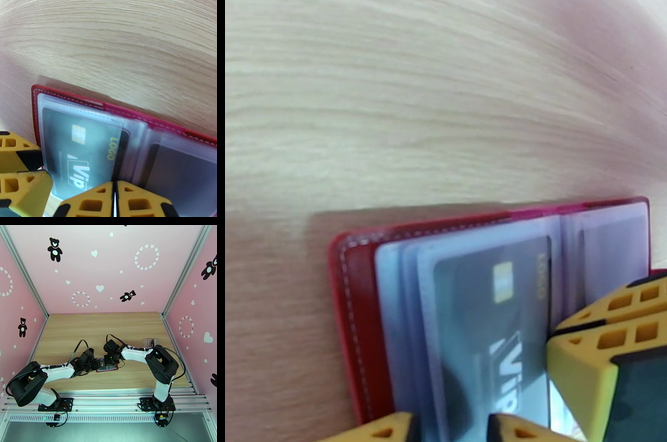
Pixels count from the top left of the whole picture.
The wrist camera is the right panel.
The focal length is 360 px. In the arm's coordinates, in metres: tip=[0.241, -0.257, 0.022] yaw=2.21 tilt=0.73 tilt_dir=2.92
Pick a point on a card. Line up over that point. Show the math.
Card: pixel (487, 341)
Spot straight below the gripper: (445, 419)
Offset right in the image ≈ 0.014 m
Offset up in the image ≈ 0.021 m
Image right, in the arm's axes = (cos(yaw), sin(yaw)) = (cos(2.21), sin(2.21)) = (-0.597, 0.803)
Image up, in the arm's axes = (-sin(yaw), cos(yaw)) = (-0.803, -0.597)
Move = offset right × image right + offset up × image up = 0.014 × (-0.597, 0.803) + 0.021 × (-0.803, -0.597) = (-0.025, -0.001) m
Goal = tip + move = (0.241, -0.257) + (-0.025, -0.001) = (0.216, -0.258) m
Distance to move = √((-0.025)² + (-0.001)²) = 0.025 m
Lined up before the move (within 0.02 m)? 0.025 ≥ 0.02, so no
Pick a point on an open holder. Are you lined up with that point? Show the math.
Open holder: pixel (349, 324)
Spot straight below the gripper: (445, 419)
Offset right in the image ≈ -0.024 m
Offset up in the image ≈ 0.029 m
Image right, in the arm's axes = (cos(yaw), sin(yaw)) = (cos(2.21), sin(2.21)) = (-0.597, 0.803)
Image up, in the arm's axes = (-sin(yaw), cos(yaw)) = (-0.803, -0.597)
Move = offset right × image right + offset up × image up = -0.024 × (-0.597, 0.803) + 0.029 × (-0.803, -0.597) = (-0.009, -0.037) m
Goal = tip + move = (0.241, -0.257) + (-0.009, -0.037) = (0.232, -0.294) m
Distance to move = √((-0.009)² + (-0.037)²) = 0.038 m
Lined up (within 0.02 m)? 0.038 ≥ 0.02, so no
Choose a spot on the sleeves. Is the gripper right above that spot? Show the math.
Sleeves: pixel (401, 324)
Spot straight below the gripper: (445, 419)
Offset right in the image ≈ -0.013 m
Offset up in the image ≈ 0.030 m
Image right, in the arm's axes = (cos(yaw), sin(yaw)) = (cos(2.21), sin(2.21)) = (-0.597, 0.803)
Image up, in the arm's axes = (-sin(yaw), cos(yaw)) = (-0.803, -0.597)
Move = offset right × image right + offset up × image up = -0.013 × (-0.597, 0.803) + 0.030 × (-0.803, -0.597) = (-0.016, -0.028) m
Goal = tip + move = (0.241, -0.257) + (-0.016, -0.028) = (0.225, -0.285) m
Distance to move = √((-0.016)² + (-0.028)²) = 0.032 m
Lined up (within 0.02 m)? 0.032 ≥ 0.02, so no
